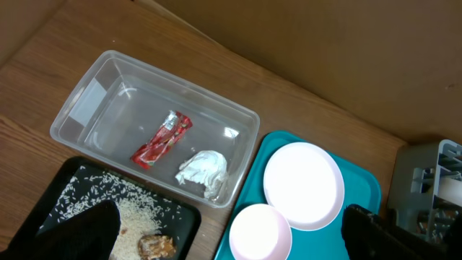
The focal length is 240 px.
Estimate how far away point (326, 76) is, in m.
0.530
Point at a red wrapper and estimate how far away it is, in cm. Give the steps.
Position in the image: (177, 123)
Opposite edges: (140, 165), (183, 115)
Size in pixels = sqrt((183 - 140)^2 + (165 - 115)^2) = 66 px
Real size ≈ 13.0 cm
Depth = focal length * real size / size in pixels = 240 * 13.0 / 66 = 47.3 cm
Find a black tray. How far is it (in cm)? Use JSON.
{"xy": [79, 167], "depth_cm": 45.6}
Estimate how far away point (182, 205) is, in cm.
46.8
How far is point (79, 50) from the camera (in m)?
0.525
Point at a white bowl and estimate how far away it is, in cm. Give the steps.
Position in the image: (304, 186)
Opposite edges: (273, 154), (336, 216)
Size in pixels = sqrt((336 - 273)^2 + (216 - 154)^2) = 88 px
Real size ≈ 18.9 cm
Depth = focal length * real size / size in pixels = 240 * 18.9 / 88 = 51.5 cm
